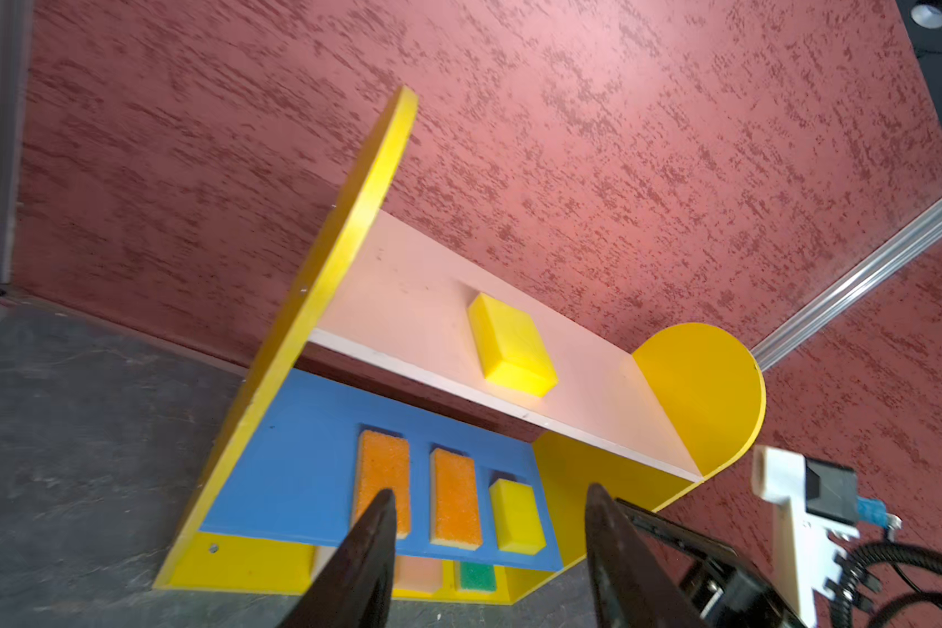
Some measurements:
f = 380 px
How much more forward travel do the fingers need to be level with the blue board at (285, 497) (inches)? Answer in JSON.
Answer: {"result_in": 8.5}
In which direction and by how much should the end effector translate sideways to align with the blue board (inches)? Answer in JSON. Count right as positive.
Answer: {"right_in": -8.8}
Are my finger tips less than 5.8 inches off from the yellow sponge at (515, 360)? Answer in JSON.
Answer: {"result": false}
